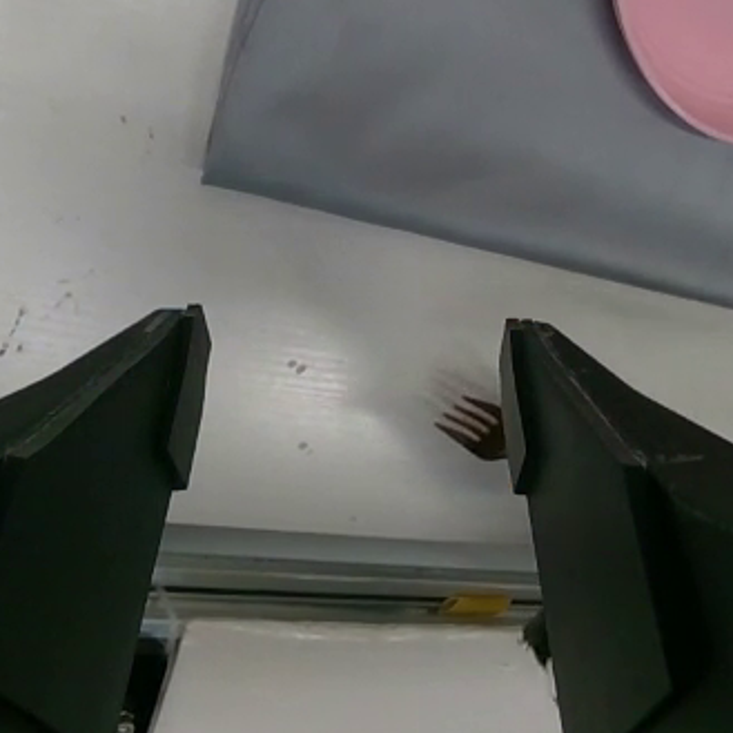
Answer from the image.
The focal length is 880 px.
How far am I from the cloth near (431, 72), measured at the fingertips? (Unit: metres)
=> 0.235 metres.
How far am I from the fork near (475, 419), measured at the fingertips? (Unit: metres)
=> 0.298 metres.
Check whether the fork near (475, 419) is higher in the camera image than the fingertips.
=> No.
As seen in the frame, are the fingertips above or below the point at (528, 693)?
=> Above.
